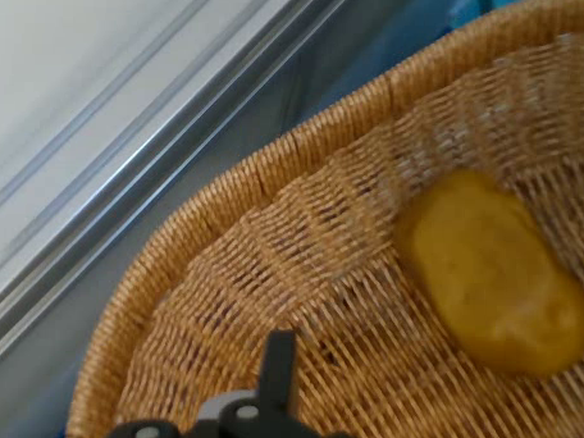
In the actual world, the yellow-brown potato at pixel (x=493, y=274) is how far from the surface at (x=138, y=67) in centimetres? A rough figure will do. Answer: 26
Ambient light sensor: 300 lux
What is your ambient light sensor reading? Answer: 300 lux
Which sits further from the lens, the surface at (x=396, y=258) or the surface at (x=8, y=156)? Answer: surface at (x=8, y=156)
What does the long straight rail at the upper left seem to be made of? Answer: It seems to be made of shiny, silvery metal.
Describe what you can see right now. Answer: I see a yellow-brown, potato-like object in a woven wicker basket, with a silvery rail beyond the basket and part of a dark gripper at the bottom edge.
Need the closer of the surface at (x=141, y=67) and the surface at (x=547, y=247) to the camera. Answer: surface at (x=547, y=247)
